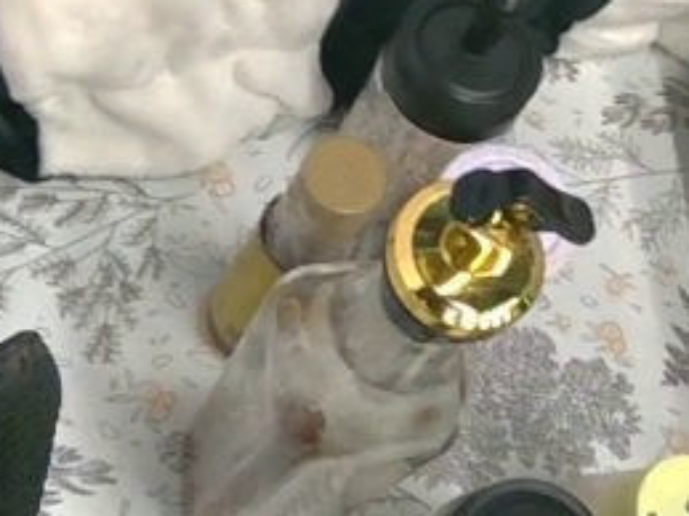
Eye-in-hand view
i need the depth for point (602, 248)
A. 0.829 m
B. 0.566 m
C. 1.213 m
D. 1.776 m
B.
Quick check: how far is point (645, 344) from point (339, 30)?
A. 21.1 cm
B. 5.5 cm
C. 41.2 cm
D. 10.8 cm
A.
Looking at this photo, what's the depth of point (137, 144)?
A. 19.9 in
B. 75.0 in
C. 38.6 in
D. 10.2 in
A.
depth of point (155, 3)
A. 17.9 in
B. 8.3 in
A.
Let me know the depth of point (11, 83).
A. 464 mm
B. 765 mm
A.
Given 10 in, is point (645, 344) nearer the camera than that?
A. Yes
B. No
B.
